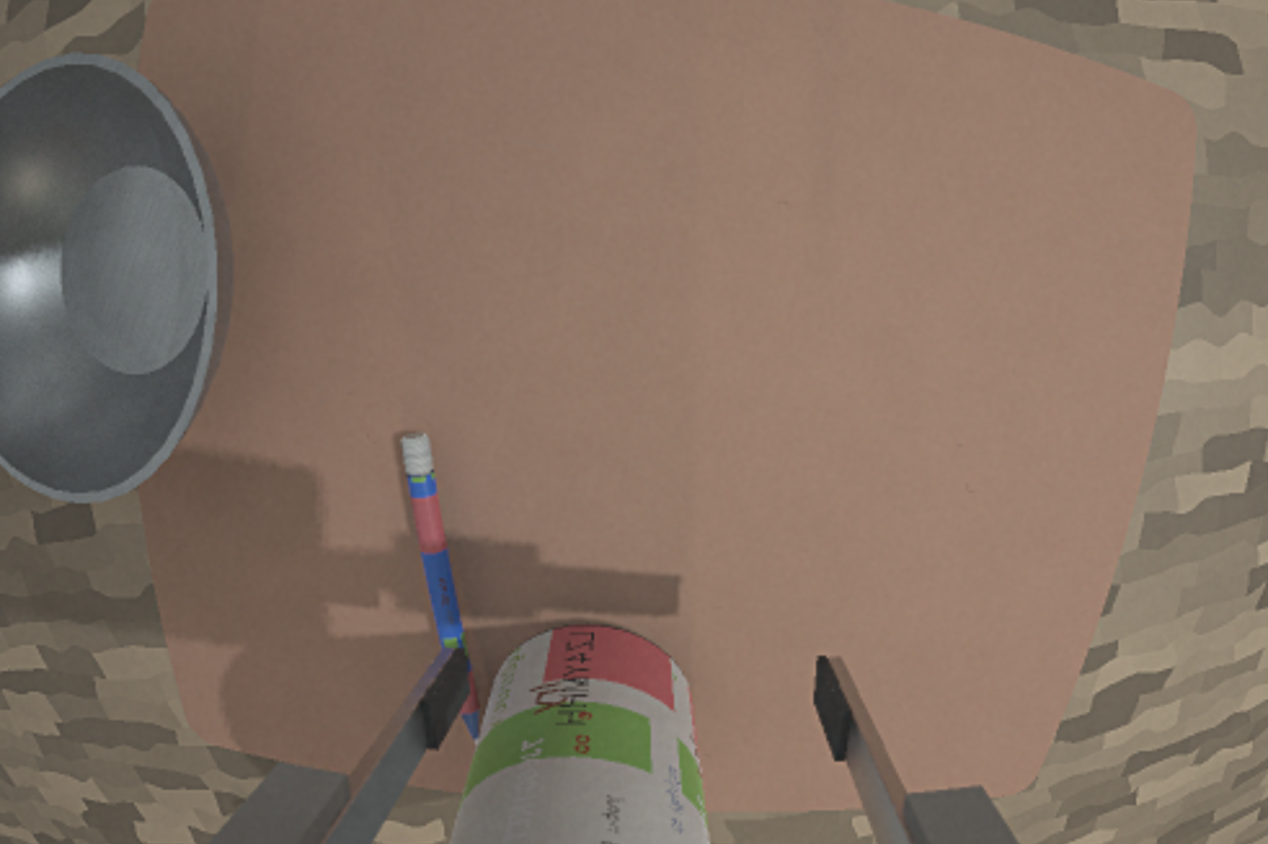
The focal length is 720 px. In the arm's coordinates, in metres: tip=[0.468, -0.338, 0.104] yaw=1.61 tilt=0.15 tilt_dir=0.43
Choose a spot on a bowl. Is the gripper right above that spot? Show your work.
Bowl: pixel (81, 277)
Spot straight below the gripper: (638, 583)
Offset right in the picture ≈ -0.185 m
Offset up in the picture ≈ 0.102 m
Picture right, in the arm's axes = (cos(yaw), sin(yaw)) = (cos(1.61), sin(1.61)) = (-0.039, 0.999)
Picture up, in the arm's axes = (-sin(yaw), cos(yaw)) = (-0.999, -0.039)
Move = offset right × picture right + offset up × picture up = -0.185 × (-0.039, 0.999) + 0.102 × (-0.999, -0.039) = (-0.095, -0.189) m
Target = tip + move = (0.468, -0.338) + (-0.095, -0.189) = (0.373, -0.527) m
Length of the move = √((-0.095)² + (-0.189)²) = 0.212 m
Lined up (within 0.02 m)? 0.212 ≥ 0.02, so no
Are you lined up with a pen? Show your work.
Pen: pixel (437, 561)
Spot straight below the gripper: (638, 583)
Offset right in the picture ≈ -0.060 m
Offset up in the picture ≈ 0.010 m
Picture right, in the arm's axes = (cos(yaw), sin(yaw)) = (cos(1.61), sin(1.61)) = (-0.039, 0.999)
Picture up, in the arm's axes = (-sin(yaw), cos(yaw)) = (-0.999, -0.039)
Move = offset right × picture right + offset up × picture up = -0.060 × (-0.039, 0.999) + 0.010 × (-0.999, -0.039) = (-0.008, -0.060) m
Target = tip + move = (0.468, -0.338) + (-0.008, -0.060) = (0.460, -0.398) m
Length of the move = √((-0.008)² + (-0.060)²) = 0.061 m
Lined up (within 0.02 m)? 0.061 ≥ 0.02, so no
